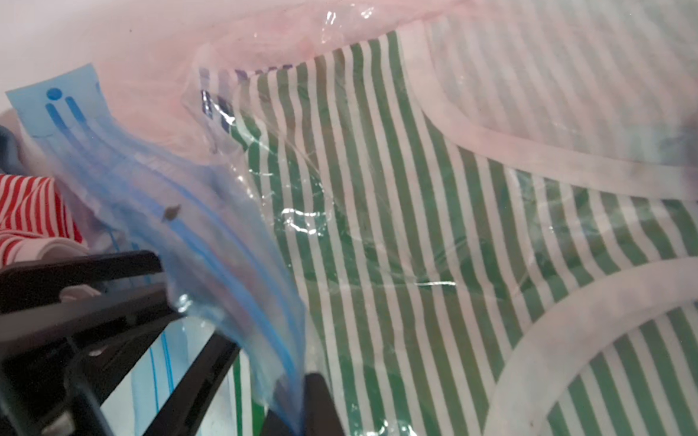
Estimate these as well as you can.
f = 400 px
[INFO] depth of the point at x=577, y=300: 18.3cm
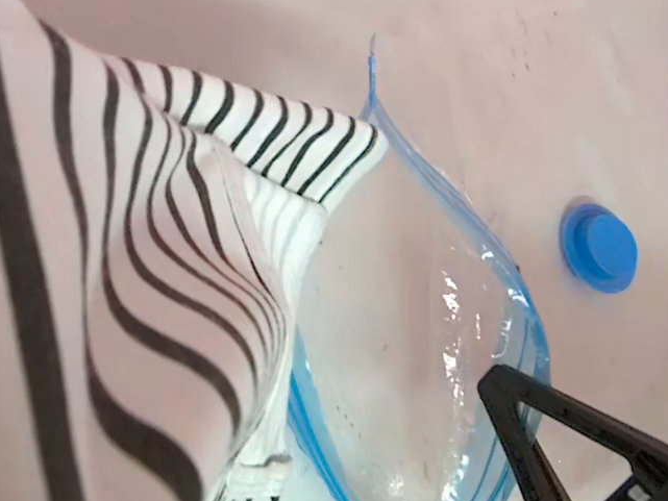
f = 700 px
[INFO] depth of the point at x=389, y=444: 40.9cm
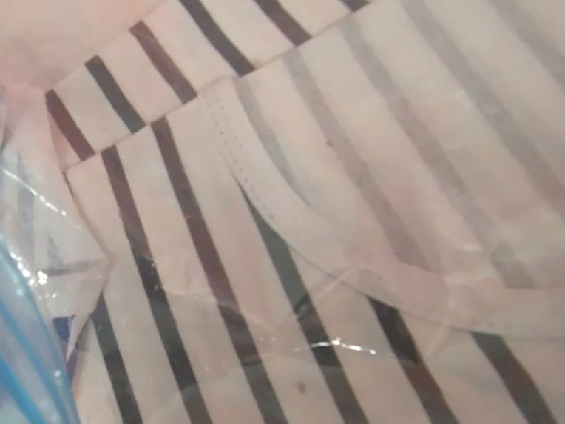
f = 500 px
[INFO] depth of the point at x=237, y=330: 14.8cm
